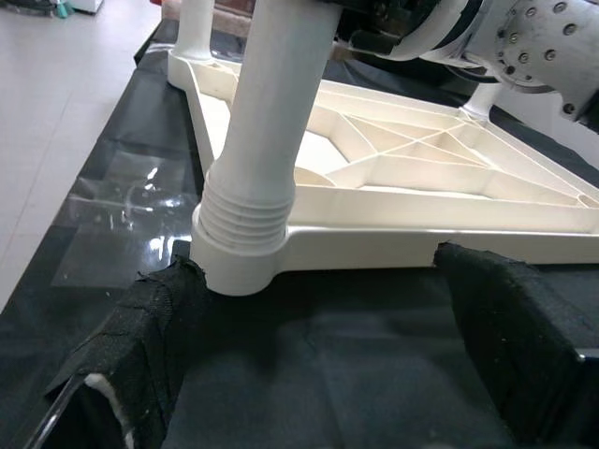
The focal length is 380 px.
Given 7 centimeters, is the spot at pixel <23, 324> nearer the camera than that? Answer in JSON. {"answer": false}
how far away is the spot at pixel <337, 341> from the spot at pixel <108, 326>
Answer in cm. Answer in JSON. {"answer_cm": 14.9}
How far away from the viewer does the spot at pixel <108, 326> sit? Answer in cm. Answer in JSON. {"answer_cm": 6.7}
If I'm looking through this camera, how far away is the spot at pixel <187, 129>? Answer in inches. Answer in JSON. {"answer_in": 13.9}
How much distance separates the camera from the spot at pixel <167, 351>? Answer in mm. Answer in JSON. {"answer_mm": 75}
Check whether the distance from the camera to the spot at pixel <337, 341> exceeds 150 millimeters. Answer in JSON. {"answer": true}
